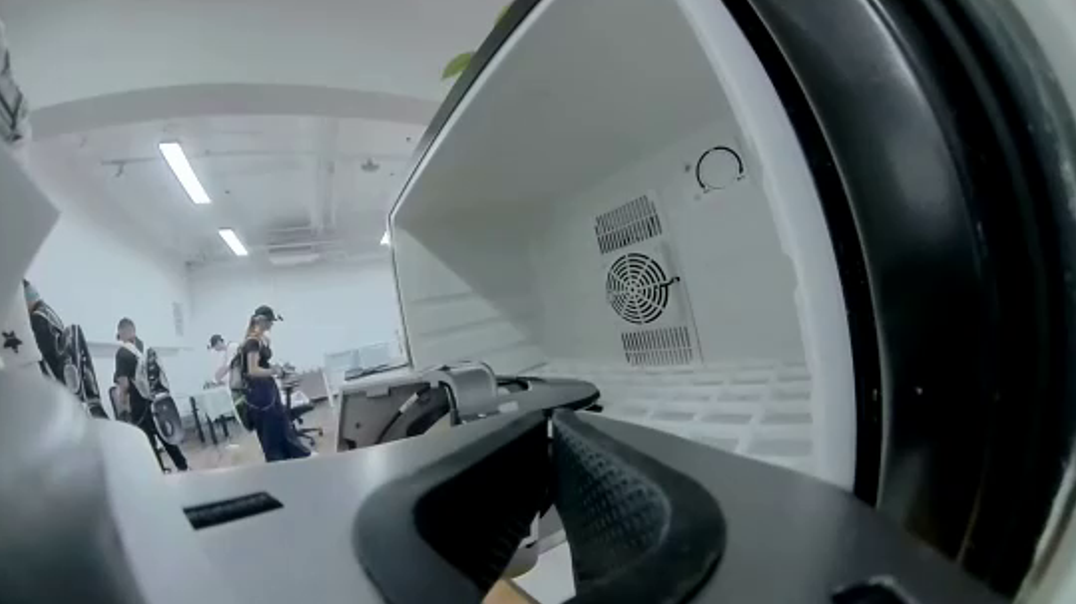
Input: how wide the fan vent @ (640, 284) is? Reply in plain English.
Output: It measures about 7.4 cm.
Input: Find the distance between the fan vent @ (640, 284) and the camera. Reply in plain English.
Output: Depth: 32.0 cm.
